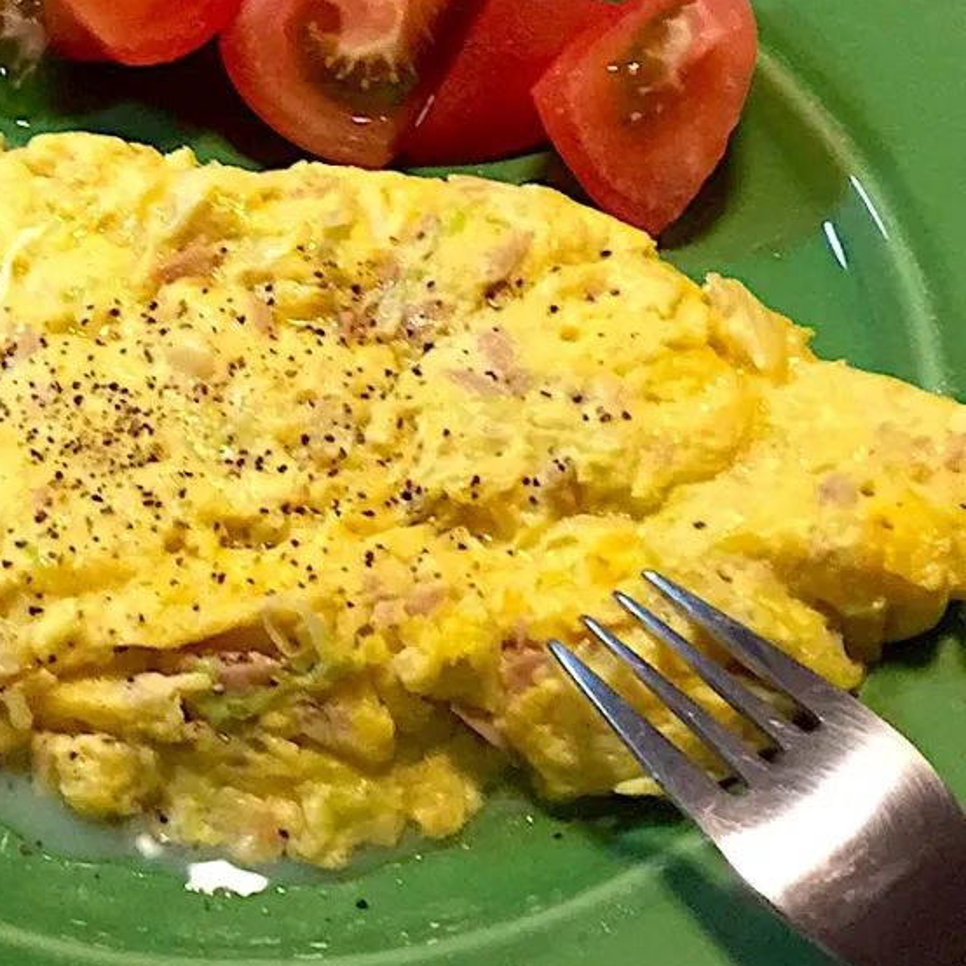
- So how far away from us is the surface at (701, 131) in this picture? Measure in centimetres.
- 49.1 centimetres
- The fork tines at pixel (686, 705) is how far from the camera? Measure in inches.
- 16.5 inches
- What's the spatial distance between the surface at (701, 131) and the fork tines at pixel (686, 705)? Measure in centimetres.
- 10.6 centimetres
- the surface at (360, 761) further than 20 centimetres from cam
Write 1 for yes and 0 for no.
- 1
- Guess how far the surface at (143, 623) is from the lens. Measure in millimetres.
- 441 millimetres
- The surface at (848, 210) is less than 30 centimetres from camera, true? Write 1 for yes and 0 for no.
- 0
